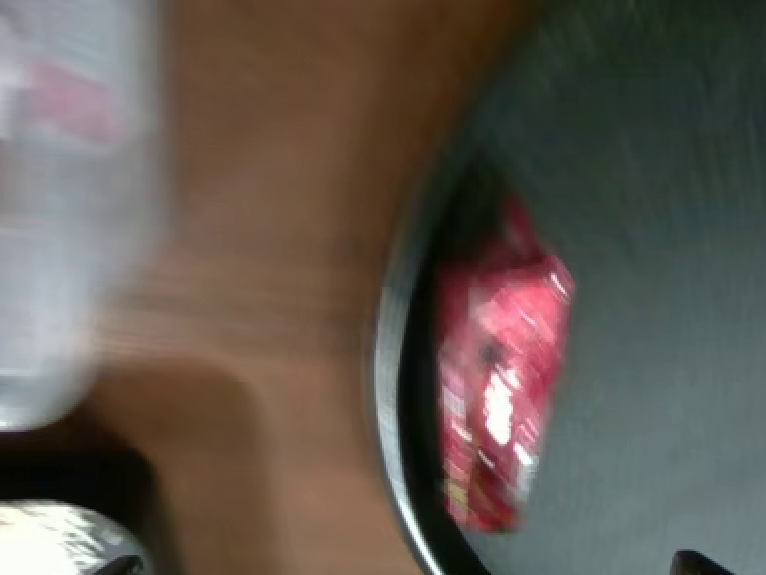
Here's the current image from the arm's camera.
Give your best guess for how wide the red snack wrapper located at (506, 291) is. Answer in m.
About 0.039 m.
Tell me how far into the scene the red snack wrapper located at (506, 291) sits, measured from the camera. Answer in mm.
About 181 mm.
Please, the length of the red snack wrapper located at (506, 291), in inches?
About 4.2 in.
